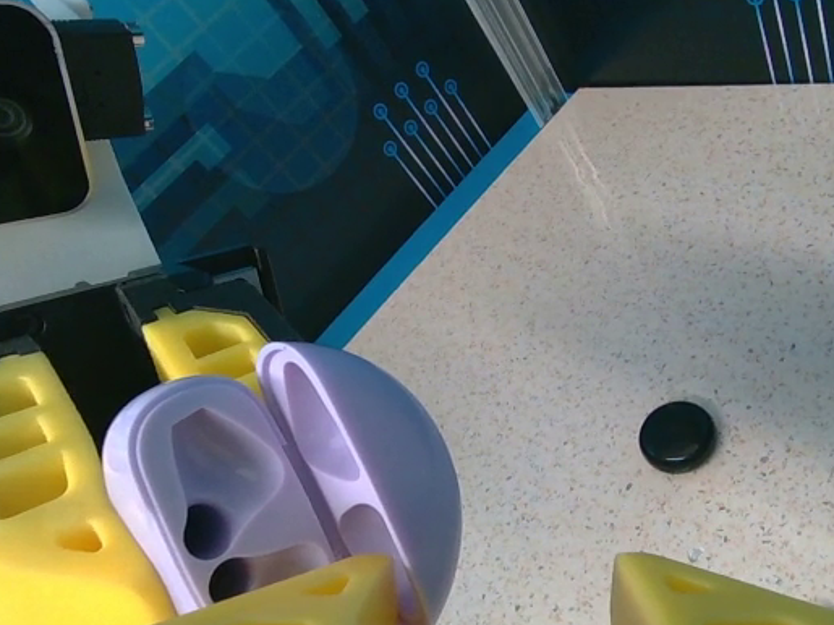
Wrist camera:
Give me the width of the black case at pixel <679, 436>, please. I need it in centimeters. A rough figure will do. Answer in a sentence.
The physical width of the black case at pixel <679, 436> comes out to 5 cm.
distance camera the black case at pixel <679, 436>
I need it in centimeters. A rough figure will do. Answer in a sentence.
From where the picture was taken, the black case at pixel <679, 436> is about 40 cm away.
